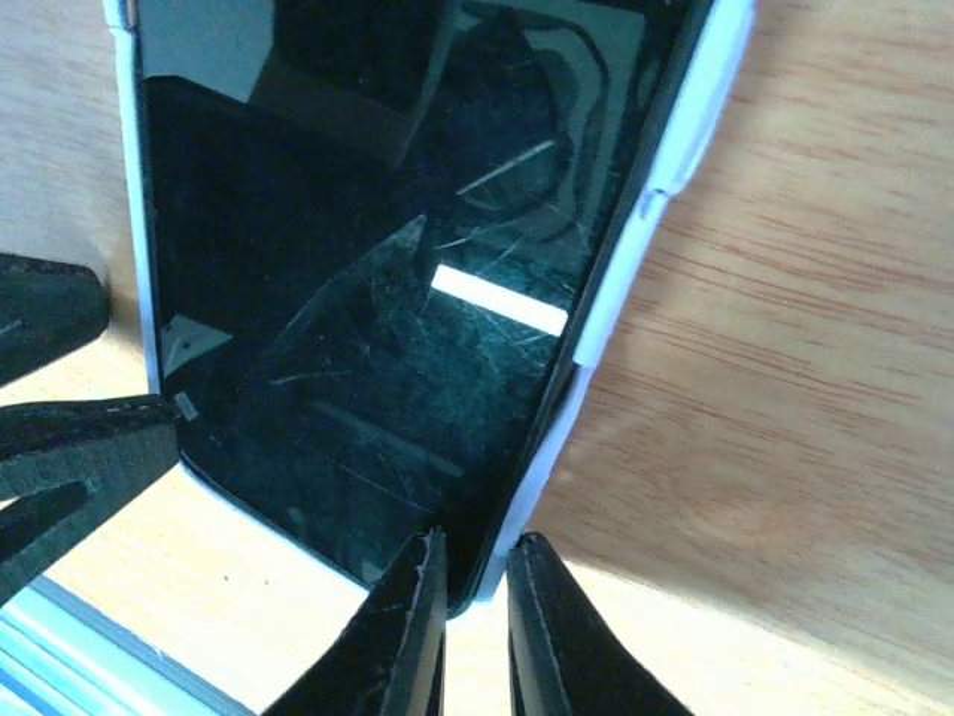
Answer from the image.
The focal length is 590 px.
From the end effector fingertips to the phone at pixel (398, 202) it is 0.058 metres.
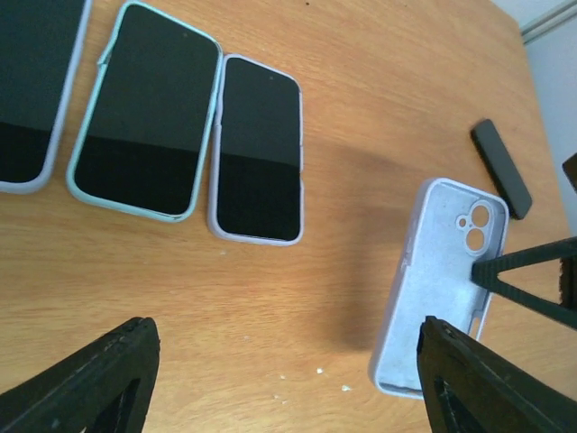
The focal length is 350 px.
From the end effector fingertips to the case at pixel (434, 284) it is 0.189 metres.
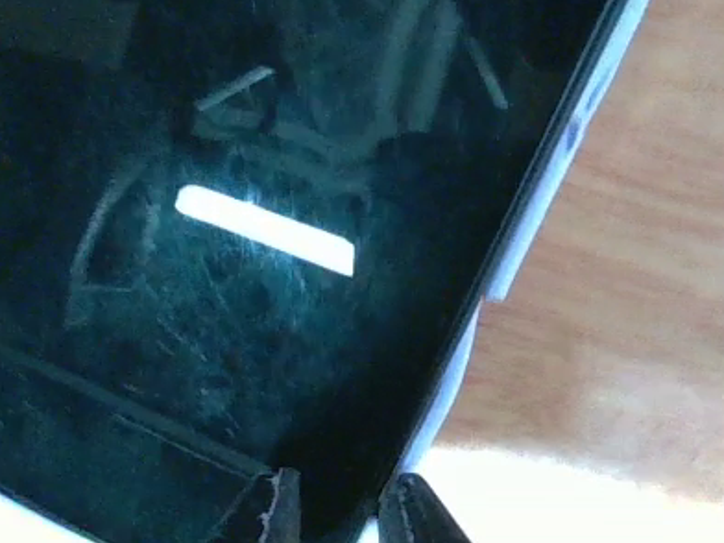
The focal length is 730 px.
From the end effector fingertips to the phone at pixel (261, 78) it is 0.056 metres.
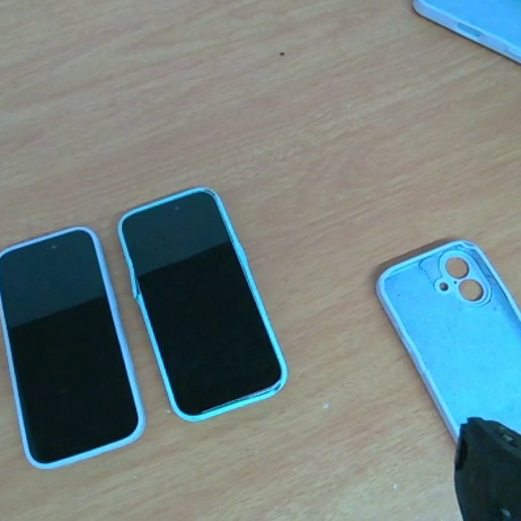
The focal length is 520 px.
From the end effector fingertips to the phone at pixel (75, 386) it is 0.248 metres.
